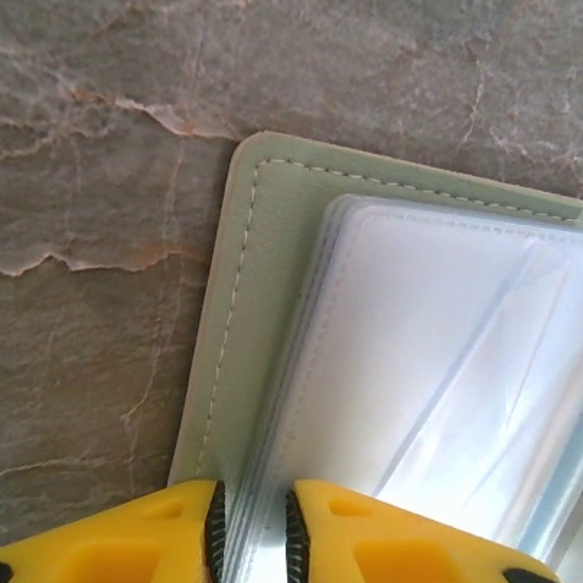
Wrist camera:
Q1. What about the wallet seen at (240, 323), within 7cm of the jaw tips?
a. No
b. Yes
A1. b.

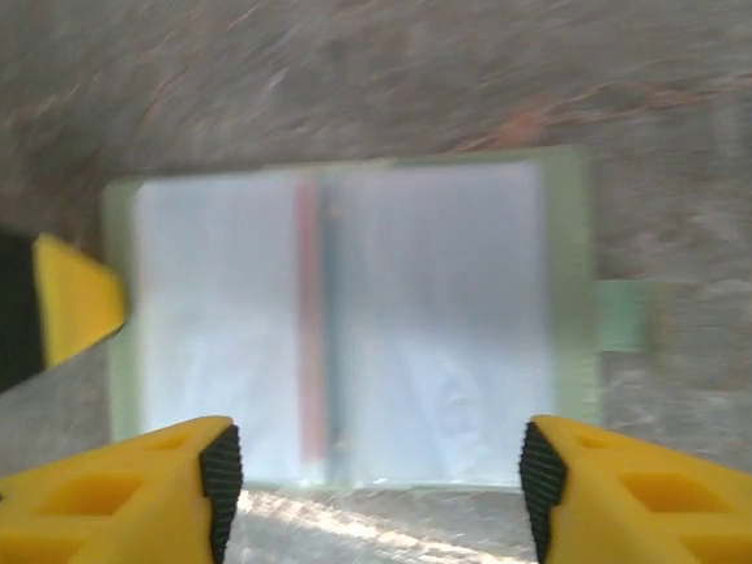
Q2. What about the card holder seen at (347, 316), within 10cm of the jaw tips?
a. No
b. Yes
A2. b.

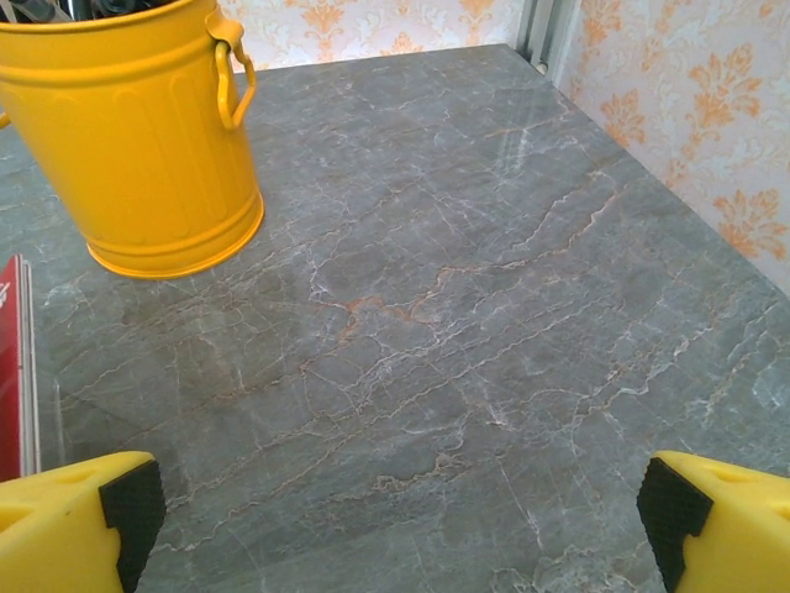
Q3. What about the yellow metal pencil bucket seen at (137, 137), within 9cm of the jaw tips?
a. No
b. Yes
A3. a.

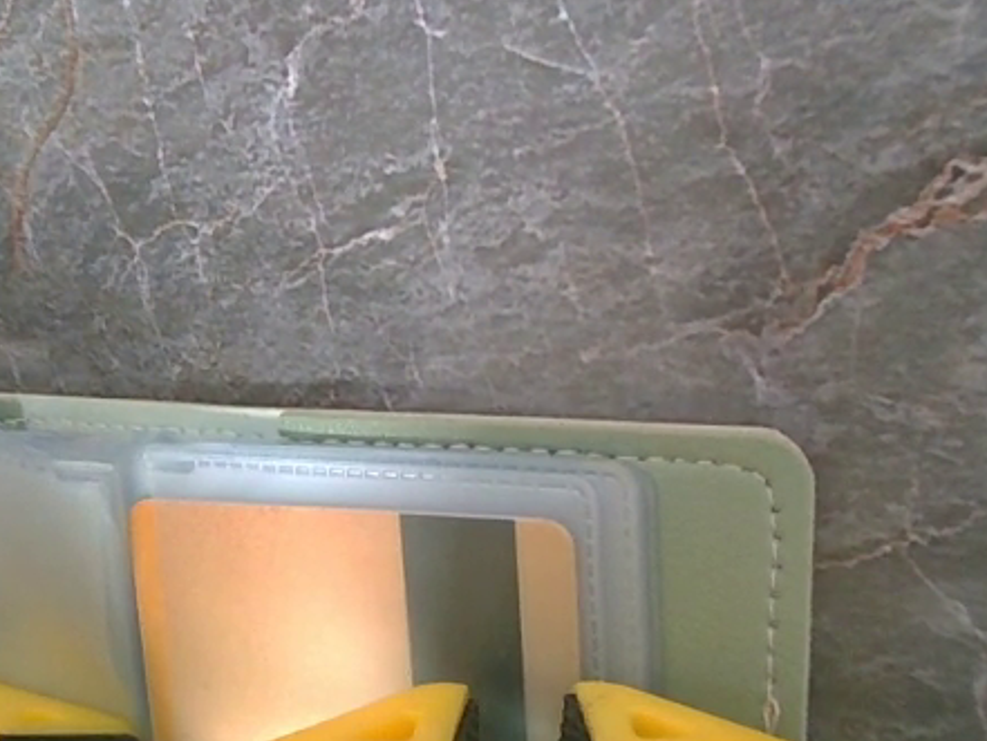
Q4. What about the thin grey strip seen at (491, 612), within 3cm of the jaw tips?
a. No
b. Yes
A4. b.

